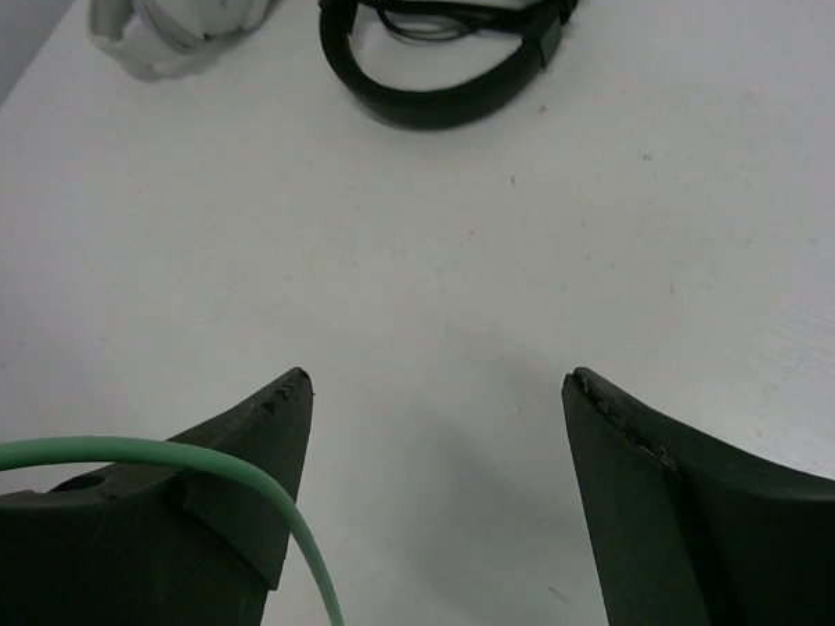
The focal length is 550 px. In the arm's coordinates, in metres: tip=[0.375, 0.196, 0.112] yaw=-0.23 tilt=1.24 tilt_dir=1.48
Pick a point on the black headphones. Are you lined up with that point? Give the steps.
Black headphones: pixel (445, 107)
Where the gripper would land if lowered straight down: (539, 436)
Error right in the picture ≈ -0.036 m
Error up in the picture ≈ 0.185 m
Picture right, in the arm's axes = (cos(yaw), sin(yaw)) = (cos(-0.23), sin(-0.23)) = (0.974, -0.228)
Picture up, in the arm's axes = (-sin(yaw), cos(yaw)) = (0.228, 0.974)
Move = error right · picture right + error up · picture up = -0.036 · (0.974, -0.228) + 0.185 · (0.228, 0.974) = (0.007, 0.188) m
Target = tip + move = (0.375, 0.196) + (0.007, 0.188) = (0.382, 0.384) m
Length of the move = √(0.007² + 0.188²) = 0.188 m
Lined up (within 0.02 m)? 0.188 ≥ 0.02, so no
